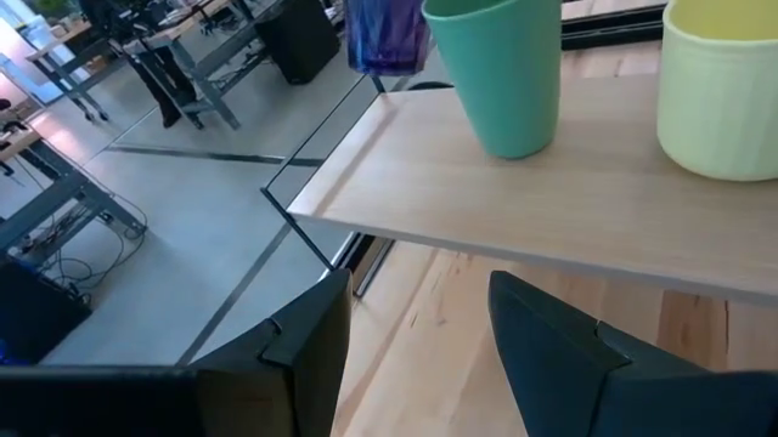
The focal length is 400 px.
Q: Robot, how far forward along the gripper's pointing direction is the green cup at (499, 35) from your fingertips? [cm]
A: 15.0 centimetres forward.
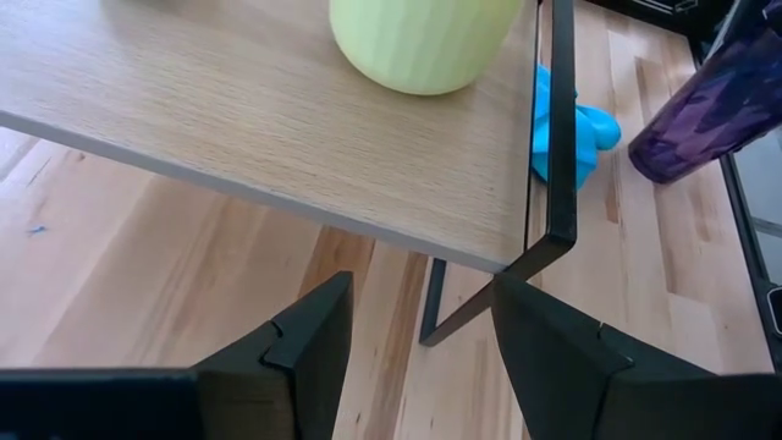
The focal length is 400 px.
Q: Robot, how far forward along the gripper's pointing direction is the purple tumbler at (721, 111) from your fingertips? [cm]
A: 25.5 centimetres forward.
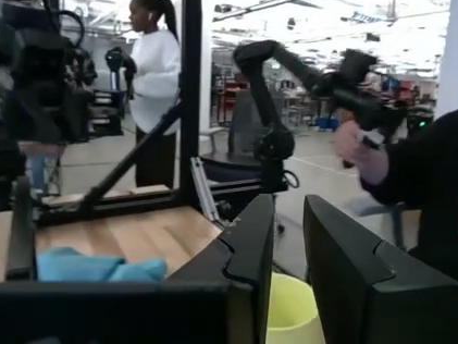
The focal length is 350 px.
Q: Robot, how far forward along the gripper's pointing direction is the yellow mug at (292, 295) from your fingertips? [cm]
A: 17.1 centimetres forward.
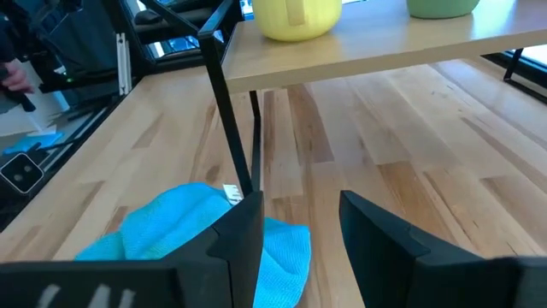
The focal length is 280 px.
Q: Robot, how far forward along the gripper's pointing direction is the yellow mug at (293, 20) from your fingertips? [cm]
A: 14.3 centimetres forward.
